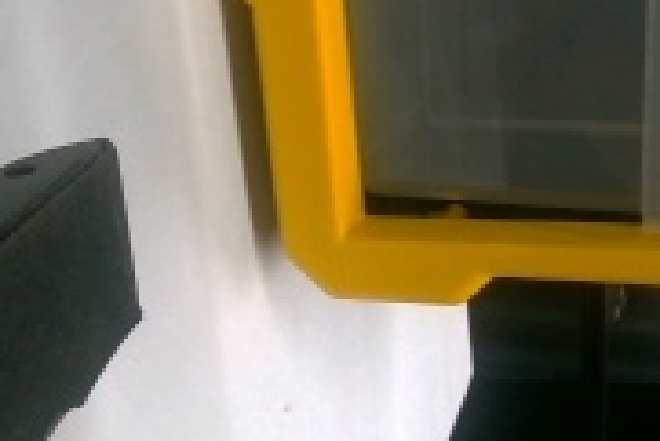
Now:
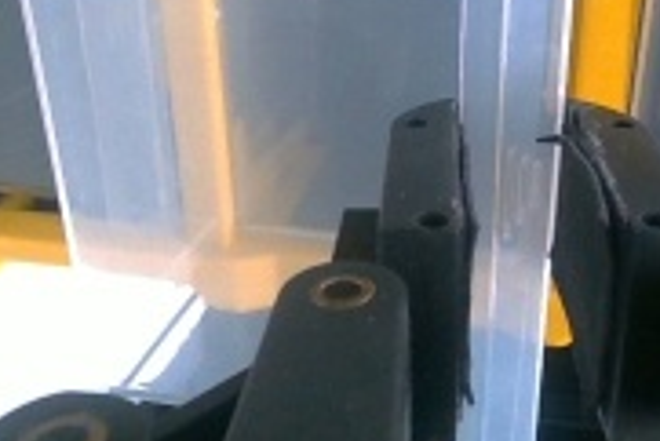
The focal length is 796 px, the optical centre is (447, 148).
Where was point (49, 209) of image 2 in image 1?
[530, 217]
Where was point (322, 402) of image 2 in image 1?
on the gripper
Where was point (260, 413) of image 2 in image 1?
on the gripper
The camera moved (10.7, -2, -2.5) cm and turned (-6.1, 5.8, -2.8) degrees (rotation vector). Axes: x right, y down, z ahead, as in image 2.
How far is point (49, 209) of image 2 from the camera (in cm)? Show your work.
Match in image 1: (530, 217)
Lens distortion: small
Without the rotation = (530, 217) rotated by (6.1, -5.8, 2.8) degrees = (448, 134)
Parallax in x = 448 - 49 = 399 px
Pixels from centre = 448 - 447 = 1 px
Depth = (focal length * move right - pixels from centre * move ahead) / parallax = (796 * 10.7 - 1 * (-2.5)) / 399 = (8517.2 - (-2.5)) / 399 = 8519.7 / 399 = 21.4 cm
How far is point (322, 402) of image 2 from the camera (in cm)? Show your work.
Match in image 1: it moves with the camera, so can't triangulate
Depth by eye: about 5.9 cm
